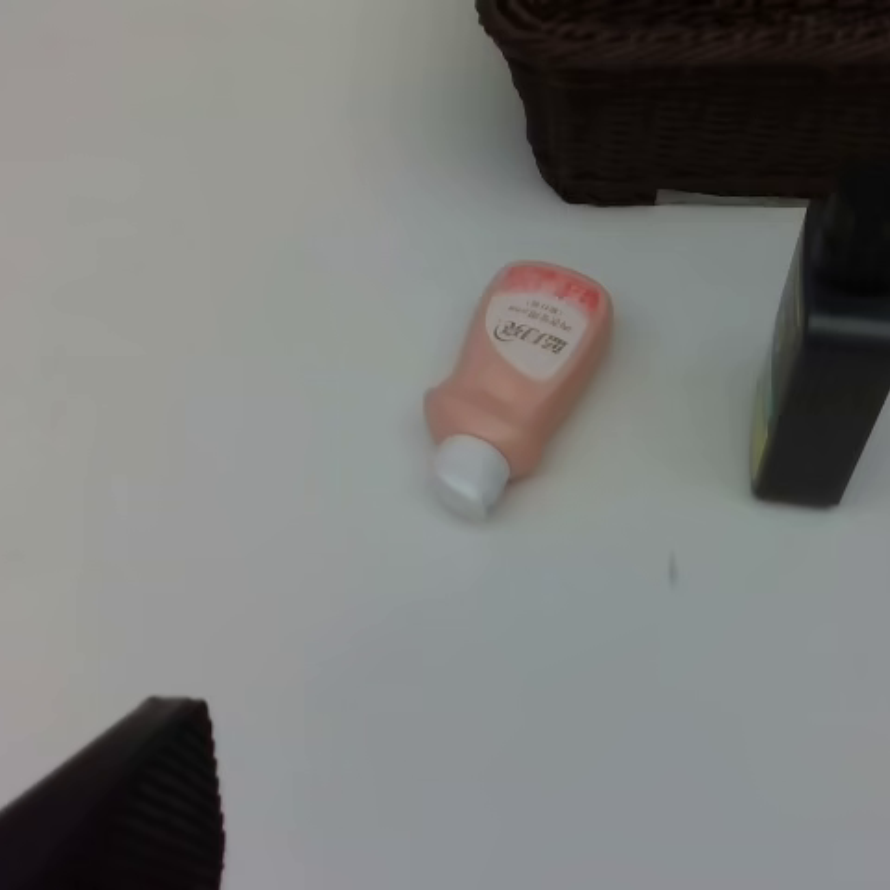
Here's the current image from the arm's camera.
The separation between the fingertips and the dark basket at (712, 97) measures 0.392m.
